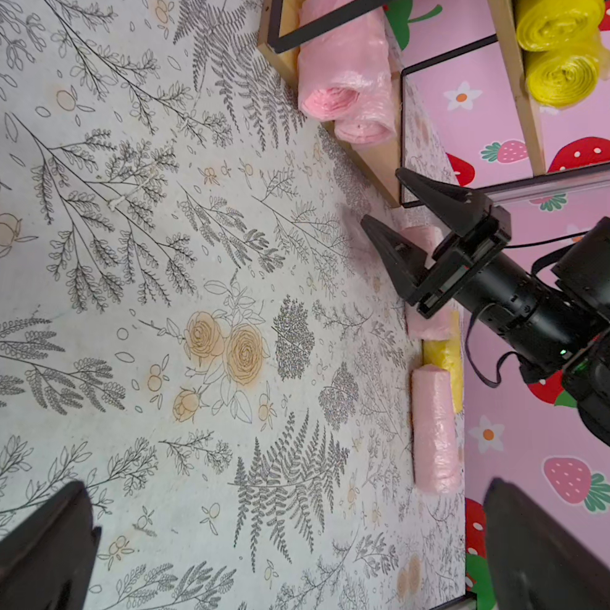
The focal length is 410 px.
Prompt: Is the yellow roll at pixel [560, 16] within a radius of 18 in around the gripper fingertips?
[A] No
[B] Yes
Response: B

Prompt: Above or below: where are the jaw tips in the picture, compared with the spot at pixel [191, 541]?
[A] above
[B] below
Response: A

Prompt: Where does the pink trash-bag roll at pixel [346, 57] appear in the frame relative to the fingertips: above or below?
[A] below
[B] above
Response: B

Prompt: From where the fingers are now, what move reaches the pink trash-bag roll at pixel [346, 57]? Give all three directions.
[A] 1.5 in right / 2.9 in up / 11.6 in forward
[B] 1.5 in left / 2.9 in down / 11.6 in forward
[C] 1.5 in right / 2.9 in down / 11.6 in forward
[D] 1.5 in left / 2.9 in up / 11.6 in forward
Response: A

